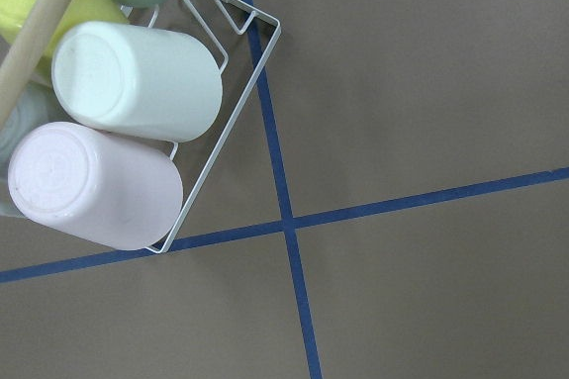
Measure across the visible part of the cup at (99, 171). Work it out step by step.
Physical size ≈ 5.5 cm
Edge pixels: (79, 235), (111, 135)
Size in the image = sqrt((111 - 79)^2 + (235 - 135)^2) = 105 px
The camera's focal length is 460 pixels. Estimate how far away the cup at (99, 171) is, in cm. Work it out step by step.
Depth = focal length * physical size / size in the image = 460 * 5.5 / 105 = 24.1 cm
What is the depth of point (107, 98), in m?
0.230
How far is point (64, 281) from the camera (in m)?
0.391
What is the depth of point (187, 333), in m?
0.390
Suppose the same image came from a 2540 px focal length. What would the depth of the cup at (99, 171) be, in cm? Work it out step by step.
Depth = focal length * physical size / size in the image = 2540 * 5.5 / 105 = 133.0 cm
